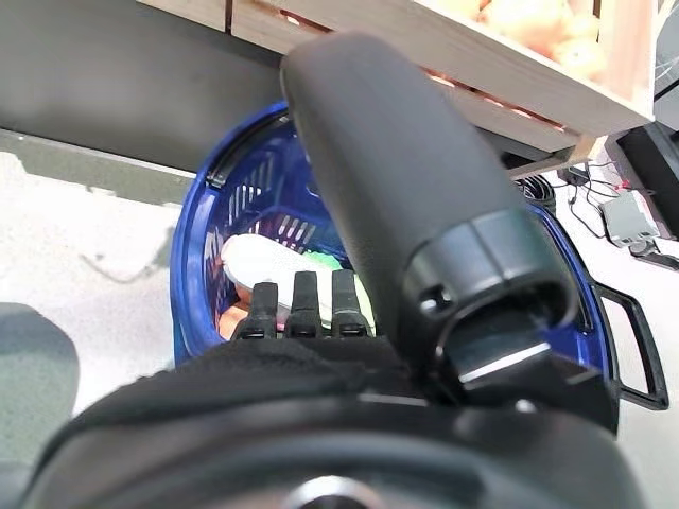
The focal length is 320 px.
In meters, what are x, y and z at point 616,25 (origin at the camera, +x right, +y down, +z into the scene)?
(0.327, -0.259, 0.369)

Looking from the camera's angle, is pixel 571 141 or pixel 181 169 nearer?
pixel 571 141

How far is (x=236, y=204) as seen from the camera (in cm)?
33.6

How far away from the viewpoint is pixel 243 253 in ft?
1.145

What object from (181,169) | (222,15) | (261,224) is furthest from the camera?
(181,169)

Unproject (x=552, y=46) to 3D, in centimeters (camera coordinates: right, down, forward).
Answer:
(21.3, -19.9, 31.6)

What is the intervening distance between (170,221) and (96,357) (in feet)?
0.775

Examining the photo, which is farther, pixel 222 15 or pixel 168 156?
pixel 168 156

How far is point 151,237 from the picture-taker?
0.540 meters

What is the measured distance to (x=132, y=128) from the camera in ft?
1.664

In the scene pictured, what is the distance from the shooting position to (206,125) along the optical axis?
0.485 m

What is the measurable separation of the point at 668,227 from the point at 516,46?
1452mm

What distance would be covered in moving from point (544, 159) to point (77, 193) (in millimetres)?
728

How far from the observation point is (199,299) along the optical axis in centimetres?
23.2

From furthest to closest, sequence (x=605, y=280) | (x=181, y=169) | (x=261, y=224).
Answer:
(x=605, y=280) > (x=181, y=169) > (x=261, y=224)

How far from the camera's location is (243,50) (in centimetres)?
34.9

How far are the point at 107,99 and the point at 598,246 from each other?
1.292m

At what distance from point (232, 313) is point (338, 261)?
0.175 meters

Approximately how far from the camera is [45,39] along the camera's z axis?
353 mm

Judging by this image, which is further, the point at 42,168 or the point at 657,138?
the point at 657,138

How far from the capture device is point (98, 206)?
0.530 m

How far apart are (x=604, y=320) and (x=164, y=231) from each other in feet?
2.108

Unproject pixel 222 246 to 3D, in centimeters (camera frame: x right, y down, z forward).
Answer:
(-11.9, -0.1, 33.7)
